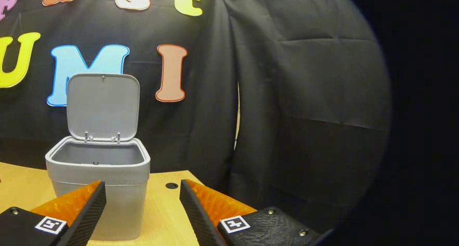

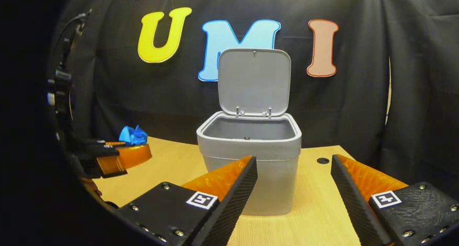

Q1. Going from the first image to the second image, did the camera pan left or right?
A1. left

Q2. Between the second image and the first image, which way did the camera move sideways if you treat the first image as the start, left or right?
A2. left

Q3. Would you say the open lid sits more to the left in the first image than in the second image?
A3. yes

